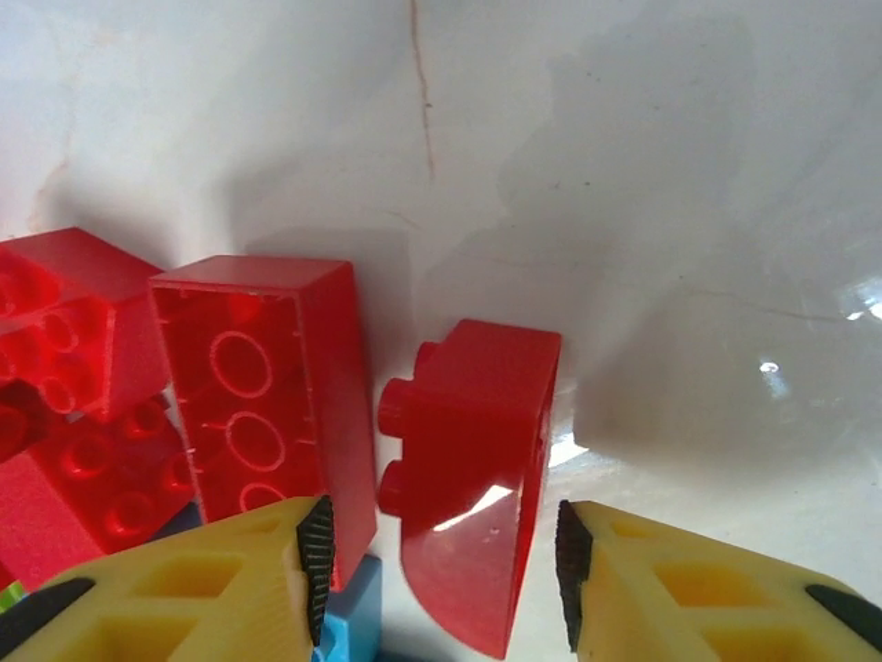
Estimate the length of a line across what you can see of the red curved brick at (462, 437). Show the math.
Actual span ≈ 5.4 cm
Opposite edges: (436, 620), (479, 321)
Apparent span = √((479 - 436)² + (620 - 321)²) = 302 px
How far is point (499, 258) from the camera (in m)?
0.097
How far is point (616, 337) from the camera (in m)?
0.096
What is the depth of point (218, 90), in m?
0.103
